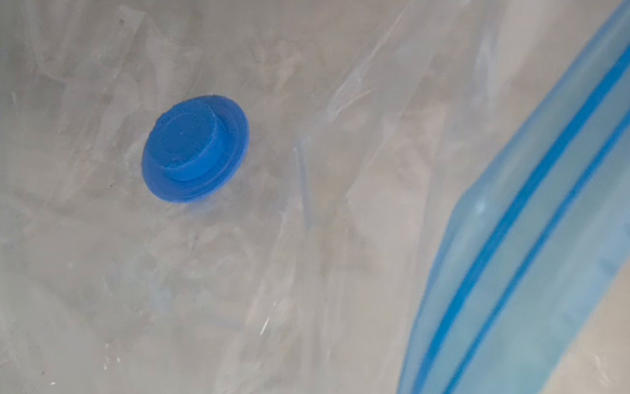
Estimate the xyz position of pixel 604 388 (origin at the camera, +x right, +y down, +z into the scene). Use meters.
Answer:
(0.159, 0.098, 0.254)

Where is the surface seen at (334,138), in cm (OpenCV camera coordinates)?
(1.2, -2.8, 27.9)

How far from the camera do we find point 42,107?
0.930 ft

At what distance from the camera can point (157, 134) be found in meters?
0.279

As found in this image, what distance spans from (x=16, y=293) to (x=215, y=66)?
14.0 centimetres

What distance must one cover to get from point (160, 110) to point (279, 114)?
0.191 ft

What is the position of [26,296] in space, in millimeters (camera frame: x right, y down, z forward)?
(-134, 46, 267)

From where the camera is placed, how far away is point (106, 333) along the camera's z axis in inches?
10.35

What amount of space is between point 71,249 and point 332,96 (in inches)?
5.76

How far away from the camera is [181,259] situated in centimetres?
26.9

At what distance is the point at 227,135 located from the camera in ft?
0.915

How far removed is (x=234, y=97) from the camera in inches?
11.15

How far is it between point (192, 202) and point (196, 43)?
3.02 inches

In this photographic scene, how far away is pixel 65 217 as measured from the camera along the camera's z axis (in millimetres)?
273

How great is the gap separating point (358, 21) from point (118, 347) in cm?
19.8

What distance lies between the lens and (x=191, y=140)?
0.275 meters

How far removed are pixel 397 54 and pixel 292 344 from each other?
6.09 inches

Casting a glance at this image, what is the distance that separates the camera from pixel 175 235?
27.1cm
